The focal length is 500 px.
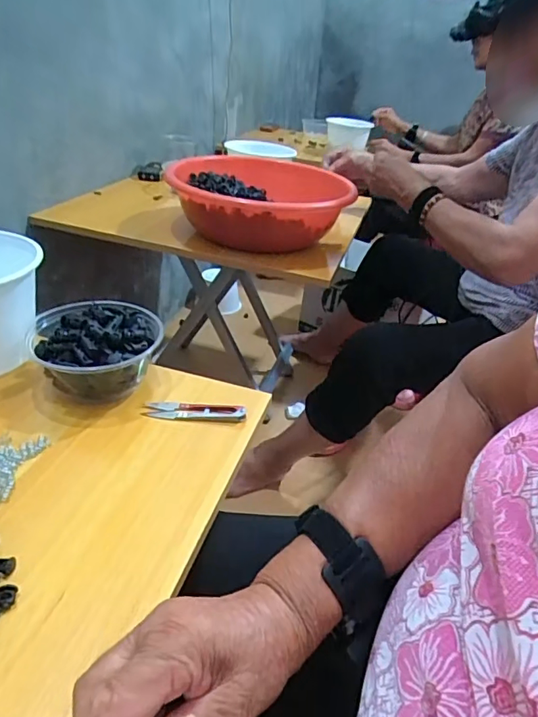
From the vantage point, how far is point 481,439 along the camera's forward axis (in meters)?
0.324

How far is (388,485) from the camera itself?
323 millimetres

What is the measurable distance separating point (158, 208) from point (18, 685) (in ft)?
3.038

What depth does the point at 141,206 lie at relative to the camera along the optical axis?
3.490ft

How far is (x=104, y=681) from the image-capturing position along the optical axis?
0.241 metres

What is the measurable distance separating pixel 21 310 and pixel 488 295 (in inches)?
31.49

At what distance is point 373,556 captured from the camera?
30.6cm

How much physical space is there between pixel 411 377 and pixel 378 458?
2.005 feet

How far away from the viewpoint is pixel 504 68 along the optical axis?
87.7 cm

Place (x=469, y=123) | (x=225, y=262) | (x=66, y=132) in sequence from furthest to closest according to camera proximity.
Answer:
(x=469, y=123), (x=66, y=132), (x=225, y=262)

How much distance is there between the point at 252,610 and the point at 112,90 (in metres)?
1.056

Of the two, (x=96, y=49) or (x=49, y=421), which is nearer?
(x=49, y=421)

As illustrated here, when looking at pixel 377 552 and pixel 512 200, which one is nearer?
pixel 377 552

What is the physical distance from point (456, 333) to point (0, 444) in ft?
2.488

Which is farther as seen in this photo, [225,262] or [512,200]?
[512,200]

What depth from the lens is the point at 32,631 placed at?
0.314m

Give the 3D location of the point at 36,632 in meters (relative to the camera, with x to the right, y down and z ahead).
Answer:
(-0.146, 0.172, 0.313)

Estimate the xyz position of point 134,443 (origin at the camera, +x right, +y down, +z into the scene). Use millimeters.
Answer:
(-127, 80, 469)

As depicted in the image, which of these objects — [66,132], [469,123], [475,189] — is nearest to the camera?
[66,132]

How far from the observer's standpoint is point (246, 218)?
2.687 feet

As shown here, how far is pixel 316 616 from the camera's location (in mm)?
288

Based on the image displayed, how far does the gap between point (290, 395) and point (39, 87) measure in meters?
0.901

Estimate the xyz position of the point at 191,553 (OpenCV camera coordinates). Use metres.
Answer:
(-0.058, 0.146, 0.372)
